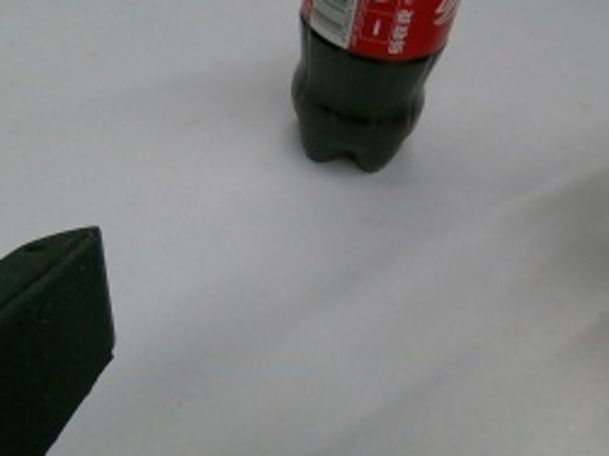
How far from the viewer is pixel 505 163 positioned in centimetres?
26.7

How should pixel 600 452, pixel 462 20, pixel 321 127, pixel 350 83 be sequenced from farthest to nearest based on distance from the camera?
1. pixel 462 20
2. pixel 321 127
3. pixel 350 83
4. pixel 600 452

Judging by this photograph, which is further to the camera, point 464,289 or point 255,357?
point 464,289

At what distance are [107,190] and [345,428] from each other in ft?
0.449

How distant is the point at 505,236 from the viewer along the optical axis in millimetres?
235

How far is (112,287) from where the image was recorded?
0.641 feet

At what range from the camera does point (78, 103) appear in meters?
0.256

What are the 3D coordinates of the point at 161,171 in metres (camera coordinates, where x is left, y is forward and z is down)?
(0.063, 0.235, -0.025)

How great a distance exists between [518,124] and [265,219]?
0.160 m

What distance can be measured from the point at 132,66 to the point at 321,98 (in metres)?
0.116

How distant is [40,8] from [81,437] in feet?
0.814

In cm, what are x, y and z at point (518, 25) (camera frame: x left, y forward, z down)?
(-14.9, 36.1, -14.1)

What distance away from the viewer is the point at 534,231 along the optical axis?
9.43 inches

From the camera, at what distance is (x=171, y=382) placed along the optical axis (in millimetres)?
175

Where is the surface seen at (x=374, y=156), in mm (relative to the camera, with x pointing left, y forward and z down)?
(-32, 239, -33)

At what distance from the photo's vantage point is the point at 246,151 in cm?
25.0

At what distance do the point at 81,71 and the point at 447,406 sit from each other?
0.235 m

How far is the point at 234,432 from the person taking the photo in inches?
6.58

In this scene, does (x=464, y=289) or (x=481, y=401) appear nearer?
(x=481, y=401)

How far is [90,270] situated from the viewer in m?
0.086

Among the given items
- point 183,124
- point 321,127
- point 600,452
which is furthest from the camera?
point 183,124

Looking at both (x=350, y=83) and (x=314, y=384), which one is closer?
(x=314, y=384)

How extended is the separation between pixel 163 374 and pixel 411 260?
108 mm
